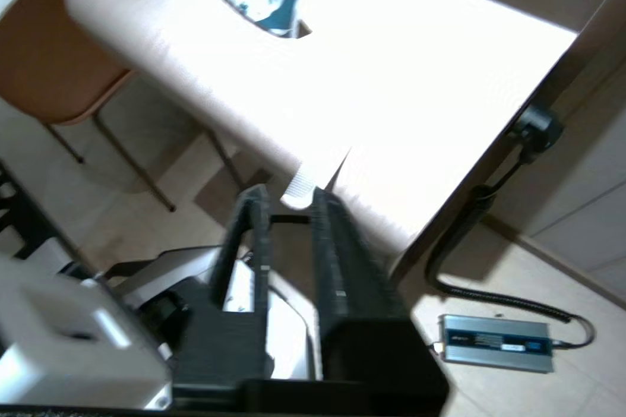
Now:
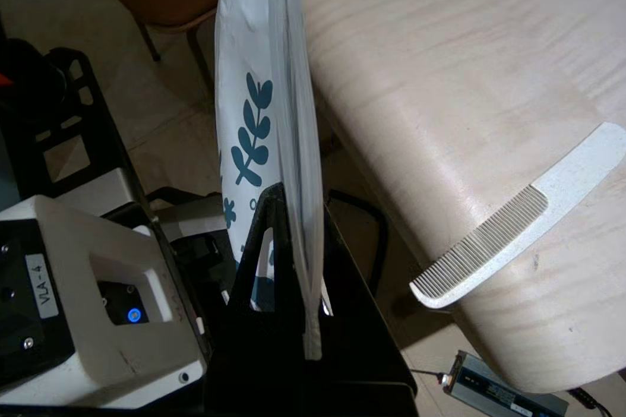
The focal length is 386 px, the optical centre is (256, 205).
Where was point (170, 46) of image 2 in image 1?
[91, 145]
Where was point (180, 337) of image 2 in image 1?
[143, 362]
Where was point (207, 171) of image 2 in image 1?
[155, 239]
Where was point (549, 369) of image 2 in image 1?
[406, 221]
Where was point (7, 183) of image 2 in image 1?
out of view
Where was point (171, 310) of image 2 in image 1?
[129, 339]
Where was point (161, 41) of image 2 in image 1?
[81, 144]
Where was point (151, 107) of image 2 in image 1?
[88, 204]
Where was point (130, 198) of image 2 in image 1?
[68, 260]
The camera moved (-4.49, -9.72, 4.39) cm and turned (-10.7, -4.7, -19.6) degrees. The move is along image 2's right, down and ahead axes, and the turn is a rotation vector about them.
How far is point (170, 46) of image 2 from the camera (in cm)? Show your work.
Same point in image 1: (91, 145)
Lens distortion: small
Corrected for the turn = (91, 145) rotated by (10.7, 4.7, 19.6) degrees = (161, 23)
Disparity in y = 23 - 46 = -23 px
Pixels from centre = 23 - 205 = -182 px
Depth = (focal length · move down - pixels from centre · move ahead) / disparity = (386 · (-9.72) - (-182) · 4.39) / (-23) = (-3751.92 - (-798.98)) / (-23) = -2952.94 / (-23) = 128.4 cm
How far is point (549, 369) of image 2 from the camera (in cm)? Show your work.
Same point in image 1: (406, 221)
Lens distortion: small
Corrected for the turn = (406, 221) rotated by (10.7, 4.7, 19.6) degrees = (440, 206)
Disparity in y = 206 - 369 = -163 px
Pixels from centre = 206 - 205 = 1 px
Depth = (focal length · move down - pixels from centre · move ahead) / disparity = (386 · (-9.72) - 1 · 4.39) / (-163) = (-3751.92 - 4.39) / (-163) = -3756.31 / (-163) = 23.0 cm
